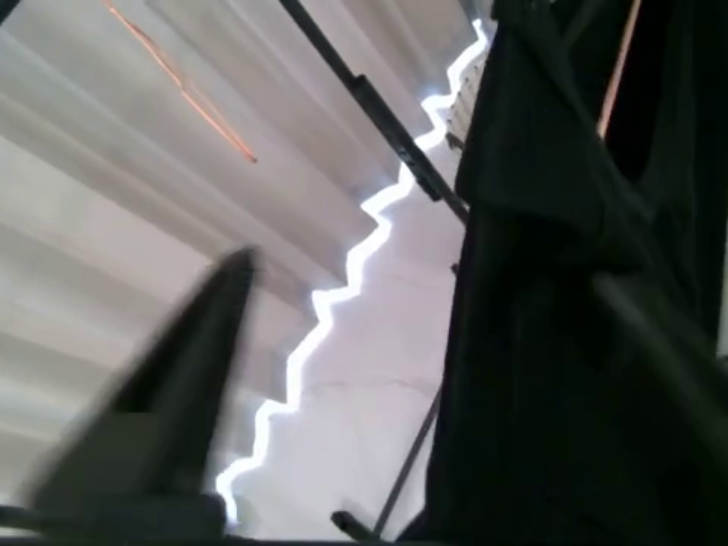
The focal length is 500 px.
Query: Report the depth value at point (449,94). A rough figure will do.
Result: Roughly 179 cm.
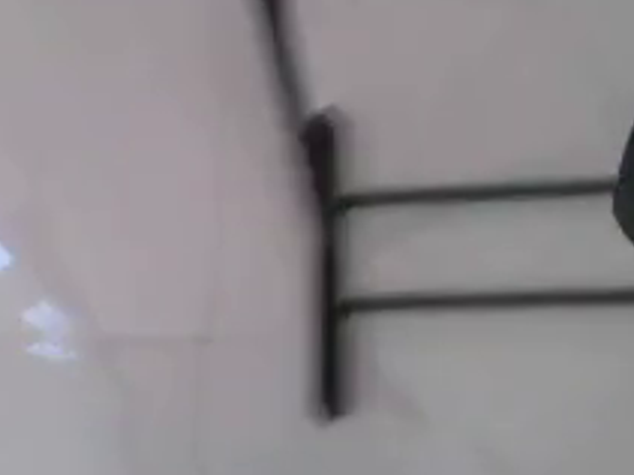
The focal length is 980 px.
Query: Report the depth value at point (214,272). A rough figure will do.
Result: Roughly 119 cm.
